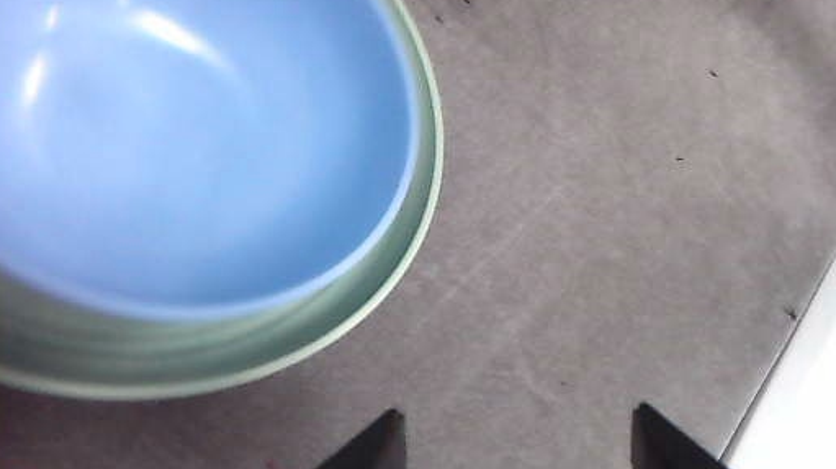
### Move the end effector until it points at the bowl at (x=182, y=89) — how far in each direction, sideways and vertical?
0.120 m to the left, 0.033 m up.

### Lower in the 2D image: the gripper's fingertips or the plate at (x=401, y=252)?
The gripper's fingertips.

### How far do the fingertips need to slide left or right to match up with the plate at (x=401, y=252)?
0.047 m to the left.

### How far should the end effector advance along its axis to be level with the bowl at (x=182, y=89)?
About 0.160 m.

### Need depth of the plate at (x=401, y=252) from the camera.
About 0.283 m.

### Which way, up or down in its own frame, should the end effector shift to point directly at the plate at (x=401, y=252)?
Down.

